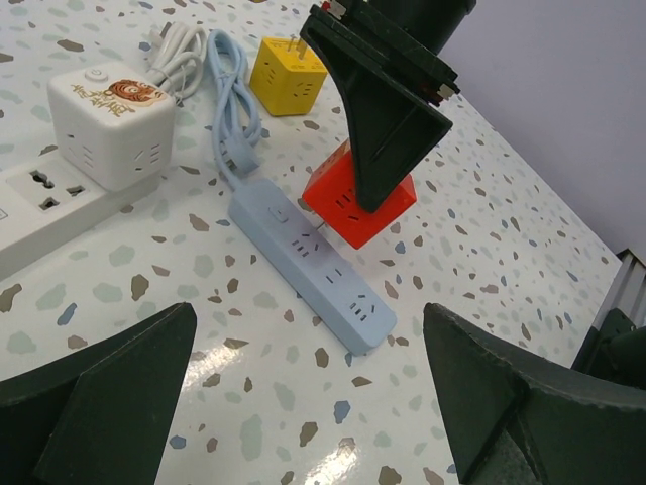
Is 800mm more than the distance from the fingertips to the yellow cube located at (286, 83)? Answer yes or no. yes
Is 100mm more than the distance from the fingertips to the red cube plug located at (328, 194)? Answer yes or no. no
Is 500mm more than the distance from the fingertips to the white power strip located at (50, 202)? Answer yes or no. yes
